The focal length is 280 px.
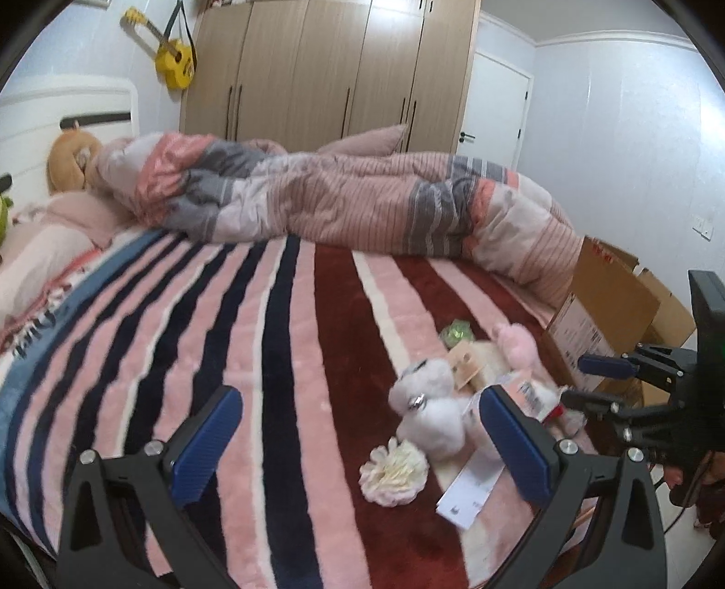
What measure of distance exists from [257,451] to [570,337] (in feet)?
1.292

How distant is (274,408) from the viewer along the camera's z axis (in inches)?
9.33

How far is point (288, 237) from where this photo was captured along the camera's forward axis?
25.23 inches

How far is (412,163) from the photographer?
673 mm

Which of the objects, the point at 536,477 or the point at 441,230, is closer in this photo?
the point at 536,477

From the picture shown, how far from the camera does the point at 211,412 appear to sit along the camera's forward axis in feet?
0.271

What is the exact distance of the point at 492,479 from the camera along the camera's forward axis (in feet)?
0.610

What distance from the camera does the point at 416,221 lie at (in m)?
0.537

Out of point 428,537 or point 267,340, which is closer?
point 428,537

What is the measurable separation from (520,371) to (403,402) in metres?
0.129

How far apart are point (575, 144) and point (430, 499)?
2.901m

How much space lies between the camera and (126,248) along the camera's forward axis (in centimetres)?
46.9

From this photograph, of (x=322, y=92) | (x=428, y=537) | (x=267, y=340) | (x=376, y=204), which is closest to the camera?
(x=428, y=537)

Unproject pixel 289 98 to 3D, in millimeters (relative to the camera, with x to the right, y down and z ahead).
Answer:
(-522, -1413, 1615)

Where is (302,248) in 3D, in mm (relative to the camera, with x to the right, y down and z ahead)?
(-128, -99, 585)

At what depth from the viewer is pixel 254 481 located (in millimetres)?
173

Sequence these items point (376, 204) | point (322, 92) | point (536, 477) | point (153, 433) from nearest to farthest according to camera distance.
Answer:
point (536, 477)
point (153, 433)
point (376, 204)
point (322, 92)

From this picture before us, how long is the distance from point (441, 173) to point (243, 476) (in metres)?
0.740

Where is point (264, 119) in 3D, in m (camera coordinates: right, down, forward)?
(-0.704, -1.280, 1.669)

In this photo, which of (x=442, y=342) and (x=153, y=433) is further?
(x=442, y=342)

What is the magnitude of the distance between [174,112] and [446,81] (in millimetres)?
2067

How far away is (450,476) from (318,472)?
113 millimetres

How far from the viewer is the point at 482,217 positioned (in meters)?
0.524
